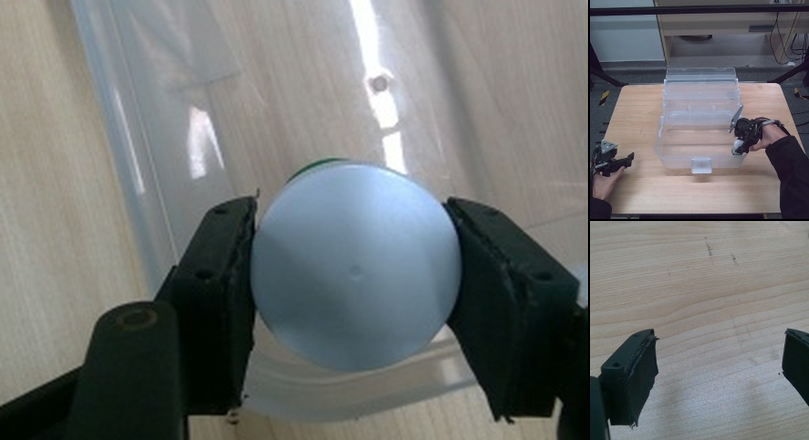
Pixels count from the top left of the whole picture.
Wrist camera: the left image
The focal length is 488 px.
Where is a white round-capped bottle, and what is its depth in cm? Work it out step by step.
Pixel: (349, 278)
Endpoints: (266, 211), (444, 322)
Size in the image = sqrt((444 - 266)^2 + (322 - 211)^2) = 210 px
Real size: about 3.9 cm
Distance from the camera = focal length * real size / size in the image = 488 * 3.9 / 210 = 9.1 cm
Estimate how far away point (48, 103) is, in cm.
19.7
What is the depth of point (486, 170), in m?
0.20
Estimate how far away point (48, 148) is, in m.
0.20
